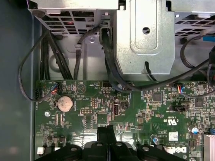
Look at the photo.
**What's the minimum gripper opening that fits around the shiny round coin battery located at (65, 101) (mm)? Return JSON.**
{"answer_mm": 20}

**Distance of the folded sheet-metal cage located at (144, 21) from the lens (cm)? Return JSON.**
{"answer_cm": 12.5}

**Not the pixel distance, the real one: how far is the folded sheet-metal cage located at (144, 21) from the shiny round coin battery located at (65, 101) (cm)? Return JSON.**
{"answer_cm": 13.3}

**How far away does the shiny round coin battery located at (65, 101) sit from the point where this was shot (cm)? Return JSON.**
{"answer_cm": 19.6}

